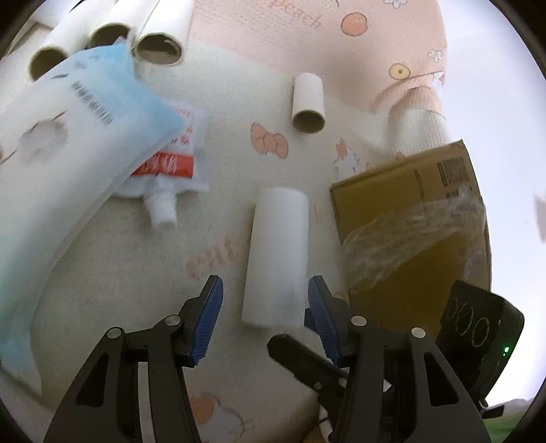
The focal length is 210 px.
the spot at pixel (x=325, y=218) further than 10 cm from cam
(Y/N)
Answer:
Y
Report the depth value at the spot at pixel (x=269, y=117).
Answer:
That's 21.9 cm.
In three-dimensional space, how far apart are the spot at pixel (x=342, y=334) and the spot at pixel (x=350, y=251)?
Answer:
Best guess: 19.8 cm.
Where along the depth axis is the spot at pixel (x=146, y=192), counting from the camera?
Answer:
11.0 cm or so.
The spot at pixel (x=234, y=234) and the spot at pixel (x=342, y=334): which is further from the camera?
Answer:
The spot at pixel (x=234, y=234), it's more distant.
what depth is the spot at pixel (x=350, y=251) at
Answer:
I'd estimate 25.6 cm.
